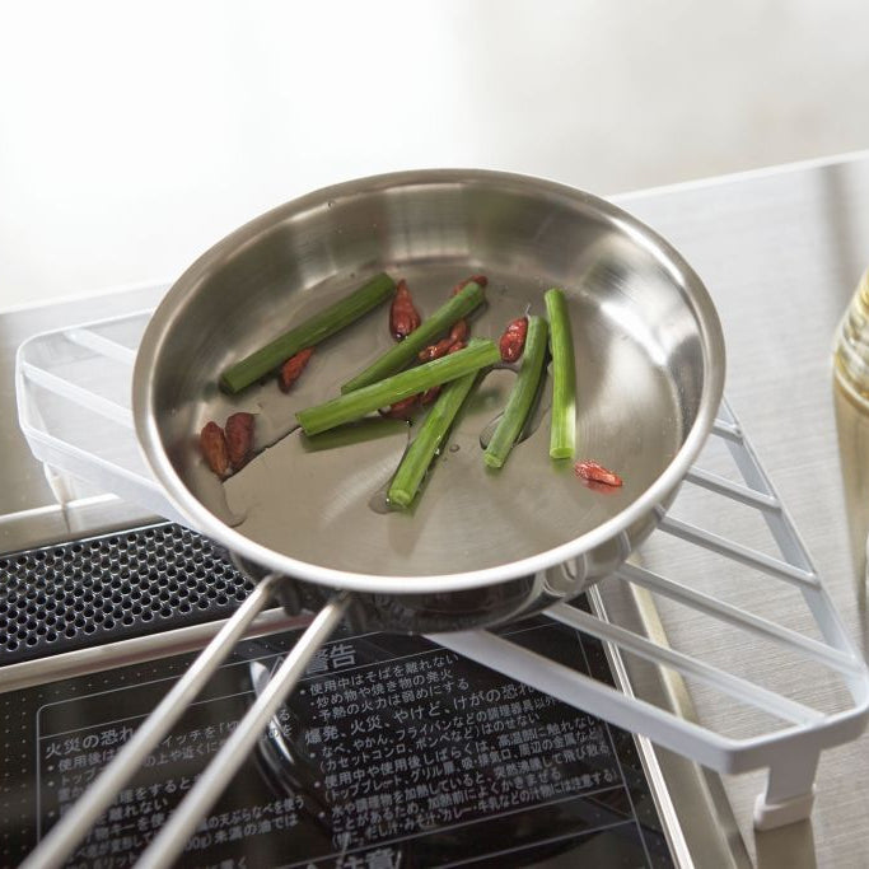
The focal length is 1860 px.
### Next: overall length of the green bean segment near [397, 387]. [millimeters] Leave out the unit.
83

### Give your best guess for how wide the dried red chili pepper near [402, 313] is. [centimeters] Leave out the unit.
1.2

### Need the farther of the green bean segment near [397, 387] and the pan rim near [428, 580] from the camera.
green bean segment

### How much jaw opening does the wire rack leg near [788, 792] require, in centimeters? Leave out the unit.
1.8

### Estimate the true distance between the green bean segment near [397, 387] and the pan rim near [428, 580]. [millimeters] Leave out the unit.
156

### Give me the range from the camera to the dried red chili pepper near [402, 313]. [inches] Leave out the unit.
30.5

